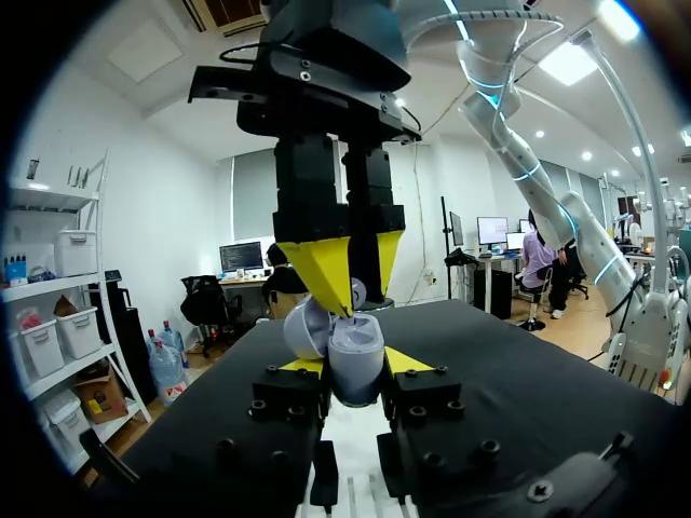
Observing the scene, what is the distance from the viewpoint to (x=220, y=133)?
201.1cm

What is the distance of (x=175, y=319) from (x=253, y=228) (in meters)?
1.592

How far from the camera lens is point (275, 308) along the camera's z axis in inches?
65.54

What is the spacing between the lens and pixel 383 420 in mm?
221

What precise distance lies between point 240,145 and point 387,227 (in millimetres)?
3210

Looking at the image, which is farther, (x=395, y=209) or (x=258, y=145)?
(x=258, y=145)

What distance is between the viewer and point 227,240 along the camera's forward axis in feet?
9.296

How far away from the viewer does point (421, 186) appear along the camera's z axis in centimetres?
295.6

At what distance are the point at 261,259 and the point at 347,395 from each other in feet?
8.890

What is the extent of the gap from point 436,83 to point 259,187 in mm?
2531

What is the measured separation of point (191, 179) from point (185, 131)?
691 mm

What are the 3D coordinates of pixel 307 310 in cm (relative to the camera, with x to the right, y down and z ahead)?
(-2.2, 2.1, 10.0)

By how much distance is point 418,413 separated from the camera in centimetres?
6.0

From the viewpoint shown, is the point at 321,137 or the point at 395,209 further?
the point at 395,209

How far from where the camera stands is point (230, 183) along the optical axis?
9.163 feet

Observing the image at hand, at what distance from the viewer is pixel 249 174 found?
9.184ft

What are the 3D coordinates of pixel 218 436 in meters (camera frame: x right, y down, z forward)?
(-0.172, 0.217, 0.182)

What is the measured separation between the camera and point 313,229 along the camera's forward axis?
0.258 ft

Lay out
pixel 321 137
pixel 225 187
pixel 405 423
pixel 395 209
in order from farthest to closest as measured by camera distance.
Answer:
pixel 225 187
pixel 395 209
pixel 321 137
pixel 405 423

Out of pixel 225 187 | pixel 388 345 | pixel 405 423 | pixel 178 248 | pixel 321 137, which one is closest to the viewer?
pixel 405 423

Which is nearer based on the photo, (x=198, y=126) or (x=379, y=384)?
(x=379, y=384)

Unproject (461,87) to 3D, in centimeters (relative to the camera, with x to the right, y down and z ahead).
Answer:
(104.2, -173.4, 156.2)

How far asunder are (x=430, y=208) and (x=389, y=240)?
123.26 inches
